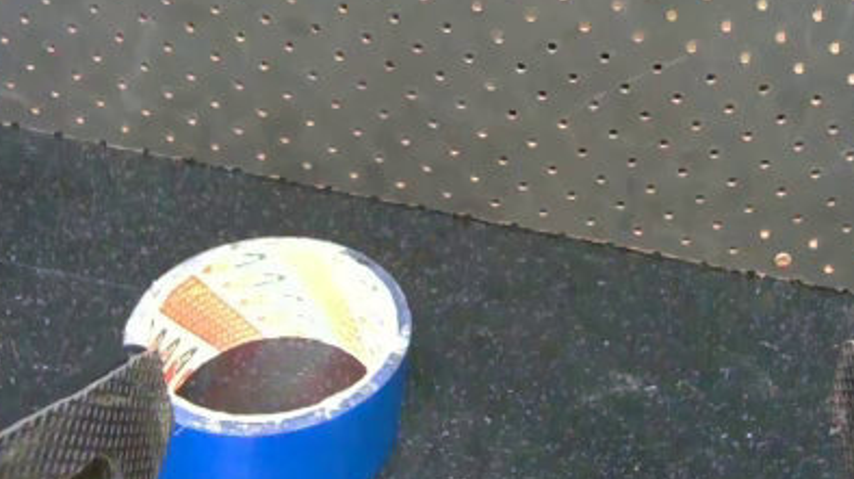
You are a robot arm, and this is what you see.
Question: from the fingertips, is the blue tape roll located at (256, 469) under 10 inches away
Options: Yes | No
Answer: Yes

Question: from the fingertips, is the pegboard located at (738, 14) under 30 inches away
Options: No | Yes
Answer: Yes

